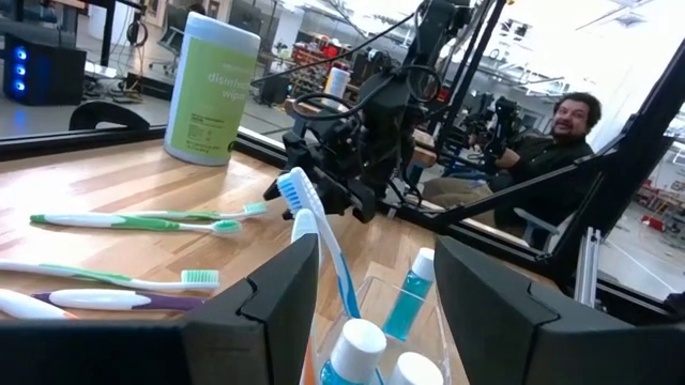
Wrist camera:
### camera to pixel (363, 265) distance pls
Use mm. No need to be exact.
Estimated at 475 mm.

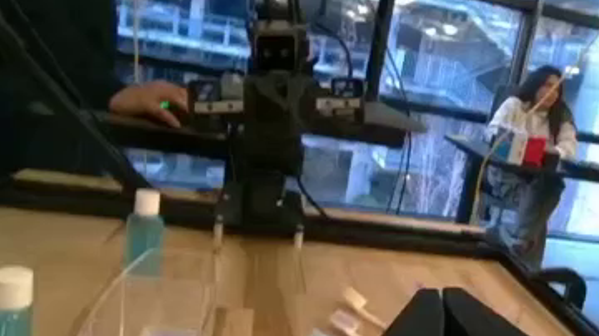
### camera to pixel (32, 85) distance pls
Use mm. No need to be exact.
Estimated at 703 mm.

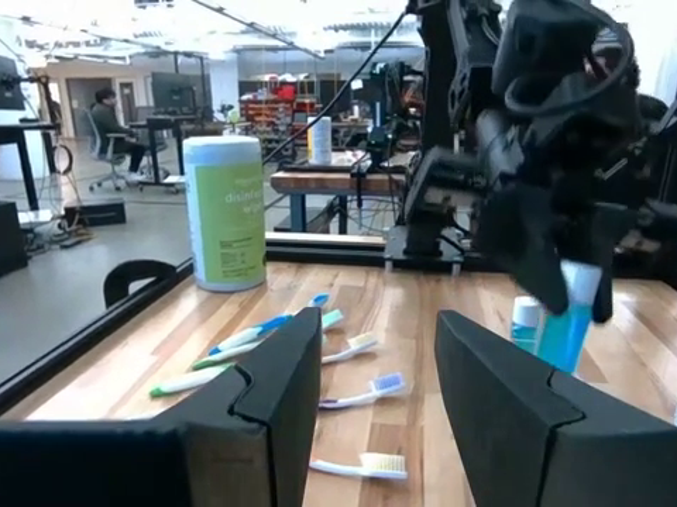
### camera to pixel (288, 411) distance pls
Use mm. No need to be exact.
Estimated at 67 mm.

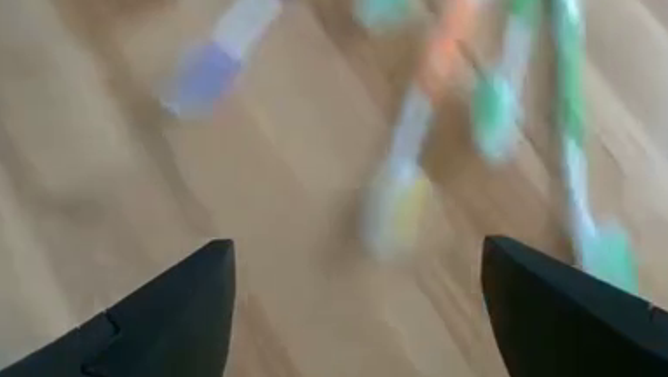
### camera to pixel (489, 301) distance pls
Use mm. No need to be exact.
Estimated at 105 mm.

